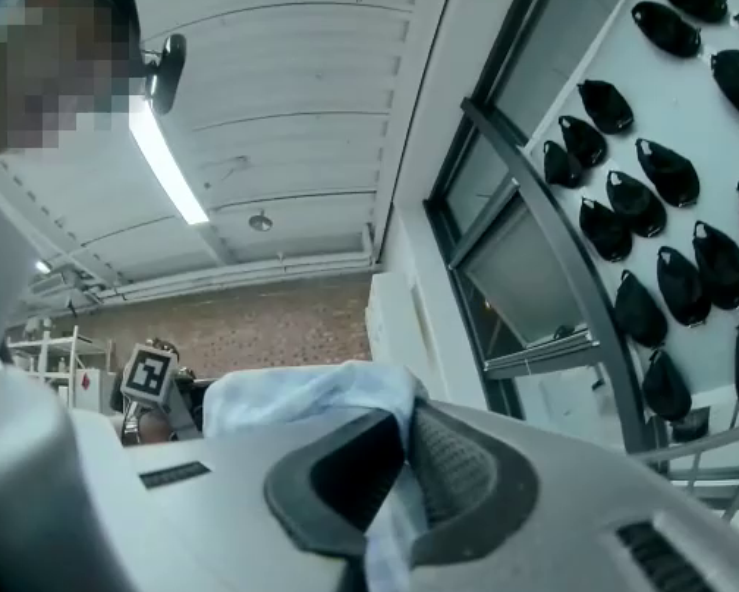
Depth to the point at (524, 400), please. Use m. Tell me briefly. It's roughly 1.20m from the lens.
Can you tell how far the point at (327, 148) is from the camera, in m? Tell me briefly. The depth is 1.57m.
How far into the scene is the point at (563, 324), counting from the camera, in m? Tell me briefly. It's about 0.90m away.
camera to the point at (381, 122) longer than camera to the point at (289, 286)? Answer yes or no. no
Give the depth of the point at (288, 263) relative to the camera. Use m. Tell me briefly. I'd say 2.35m.
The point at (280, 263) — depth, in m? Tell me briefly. 2.33m, roughly.
